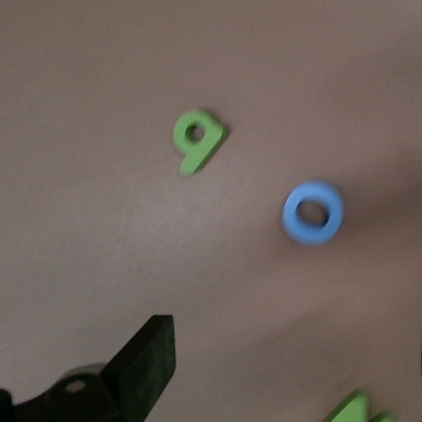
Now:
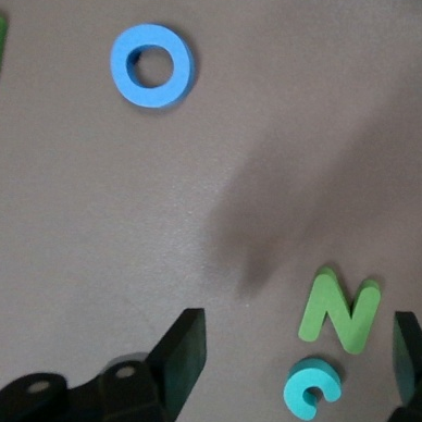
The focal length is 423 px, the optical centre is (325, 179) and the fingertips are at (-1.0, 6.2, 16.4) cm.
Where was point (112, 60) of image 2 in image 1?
[288, 200]
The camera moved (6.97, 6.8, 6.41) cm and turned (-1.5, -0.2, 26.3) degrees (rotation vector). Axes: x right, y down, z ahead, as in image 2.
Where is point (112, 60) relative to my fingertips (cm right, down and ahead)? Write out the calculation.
Same point in image 1: (288, 200)
Lens distortion: small
With the camera's turn undone = (288, 200) rotated by (1.5, 0.2, -26.3) degrees = (300, 203)
Parallax in x = 300 - 112 = 188 px
Pixels from centre = 300 - 325 = -25 px
Depth = (focal length × move right - pixels from centre × move ahead) / parallax = (423 × 6.97 - (-25) × 6.41) / 188 = (2948.31 - (-160.25)) / 188 = 3108.56 / 188 = 16.5 cm
Right of the camera = (x - centre x) × depth / focal length = (112 - 325) × 16.5 / 423 = -8.3 cm
Down from the camera = (y - centre y) × depth / focal length = (60 - 179) × 16.5 / 423 = -4.6 cm
From the fingertips = (right, down, depth) - fingertips = (-8.3, -4.6, 16.5) - (-1.0, 6.2, 16.4) = (-7.3, -10.8, 0.1) cm
Would closing now pinch that exact spot? no
